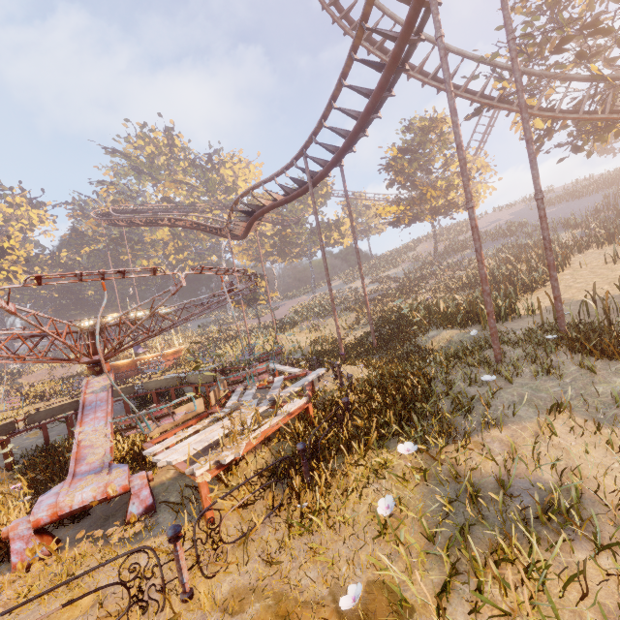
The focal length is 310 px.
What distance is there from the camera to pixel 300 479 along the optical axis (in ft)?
15.9

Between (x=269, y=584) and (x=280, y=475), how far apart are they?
181cm

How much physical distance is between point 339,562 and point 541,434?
11.2 ft

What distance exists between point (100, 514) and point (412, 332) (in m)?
11.9

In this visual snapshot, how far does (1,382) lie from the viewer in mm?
33531

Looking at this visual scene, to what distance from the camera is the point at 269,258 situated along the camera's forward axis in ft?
215

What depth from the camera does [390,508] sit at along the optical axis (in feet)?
11.4

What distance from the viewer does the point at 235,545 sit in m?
4.04

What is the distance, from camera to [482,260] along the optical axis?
727 centimetres

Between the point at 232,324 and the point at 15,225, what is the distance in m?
48.1

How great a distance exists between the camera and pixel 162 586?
3.39 meters

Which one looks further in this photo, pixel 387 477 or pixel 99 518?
pixel 99 518

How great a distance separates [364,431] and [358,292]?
1484 inches

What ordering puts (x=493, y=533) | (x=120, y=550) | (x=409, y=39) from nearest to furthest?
(x=493, y=533)
(x=120, y=550)
(x=409, y=39)

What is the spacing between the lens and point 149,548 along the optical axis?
324 cm

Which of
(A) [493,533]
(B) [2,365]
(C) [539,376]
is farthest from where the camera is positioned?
(B) [2,365]

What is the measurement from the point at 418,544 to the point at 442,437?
90.2 inches

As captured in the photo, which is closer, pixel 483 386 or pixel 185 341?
pixel 483 386

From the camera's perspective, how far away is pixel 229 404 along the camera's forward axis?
7.95 metres

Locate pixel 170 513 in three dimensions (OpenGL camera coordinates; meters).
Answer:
(-2.24, -3.29, -5.00)

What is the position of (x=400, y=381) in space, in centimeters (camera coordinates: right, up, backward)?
(221, -174, -757)

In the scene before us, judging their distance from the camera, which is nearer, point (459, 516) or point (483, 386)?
point (459, 516)

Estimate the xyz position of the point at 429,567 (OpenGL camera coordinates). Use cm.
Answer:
(117, -251, -303)
